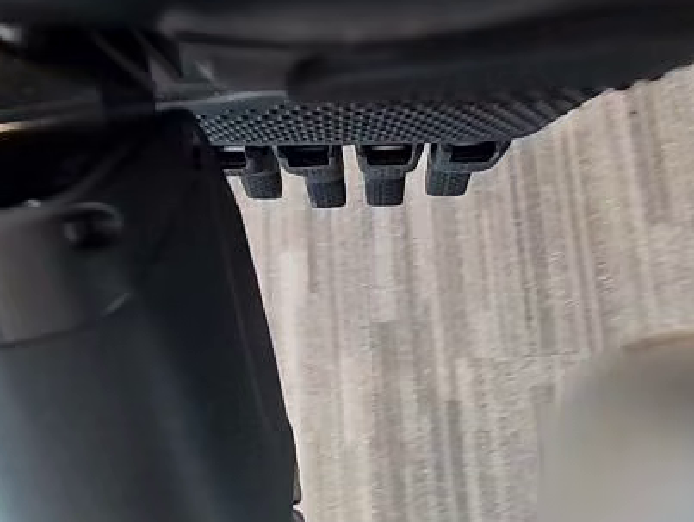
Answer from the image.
[request] Give the depth of the spot at pixel 581,331 relative to the camera. Answer in inches. Tell me briefly.
[reply] Estimated at 21.6 inches.
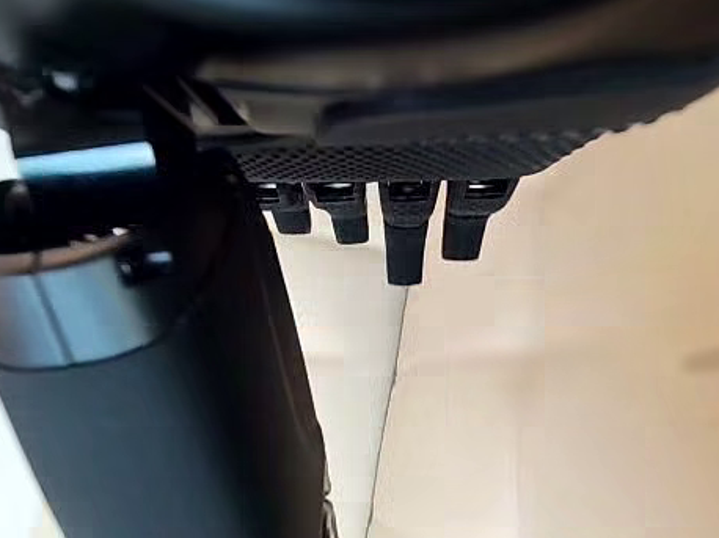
[request] Give the depth of the spot at pixel 580,524 relative to the camera. Answer in inches. Tell me briefly.
[reply] Estimated at 13.3 inches.
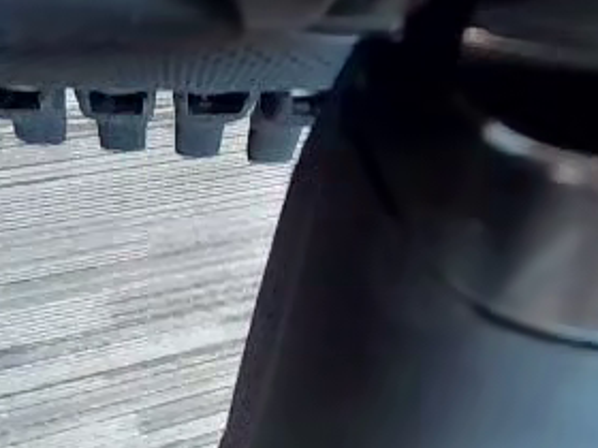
[request] Give the depth of the spot at pixel 268,43 relative to the camera. Answer in inches. Tell me briefly.
[reply] Estimated at 2.5 inches.
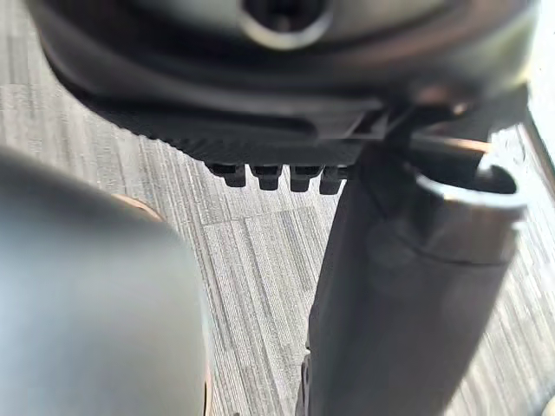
[request] Give the depth of the spot at pixel 302,223 relative to the camera. Answer in inches. Tell me briefly.
[reply] Estimated at 27.9 inches.
